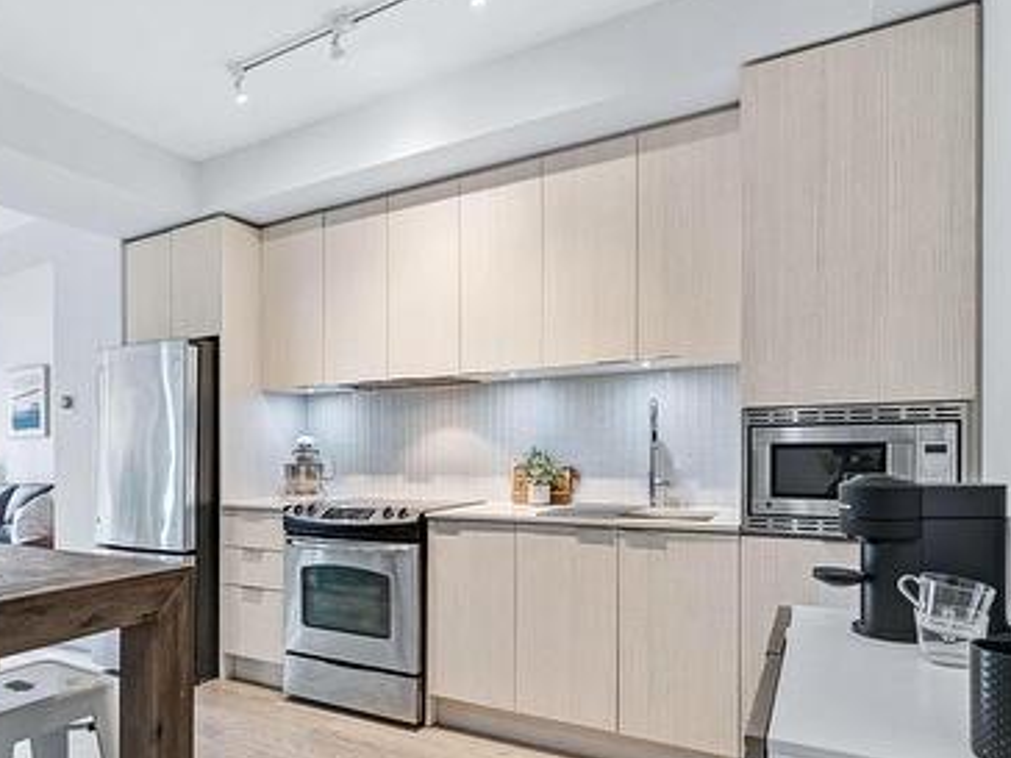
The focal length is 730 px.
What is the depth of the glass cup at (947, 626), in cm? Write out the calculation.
Endpoints: (898, 590), (997, 591)
Real span ≈ 16.6 cm
Span in the image = sqrt((997 - 898)^2 + (591 - 590)^2) = 99 px
Depth = focal length * real span / span in the image = 730 * 16.6 / 99 = 122.4 cm
